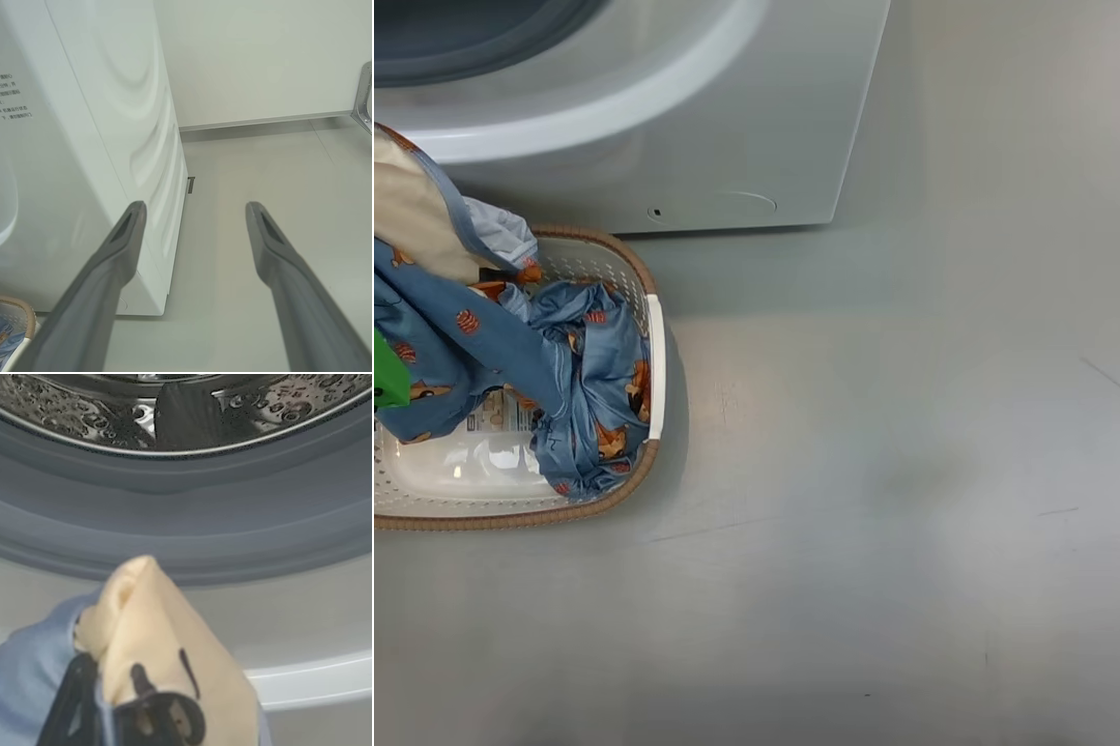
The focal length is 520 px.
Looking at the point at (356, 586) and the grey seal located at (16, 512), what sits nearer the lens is the grey seal located at (16, 512).
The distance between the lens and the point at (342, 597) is 25.0 cm.
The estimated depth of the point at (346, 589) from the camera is 24.6 cm.
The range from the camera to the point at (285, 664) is 28.7 cm.
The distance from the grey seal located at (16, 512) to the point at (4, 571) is 3.3 cm.
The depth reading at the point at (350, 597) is 25.1 cm.
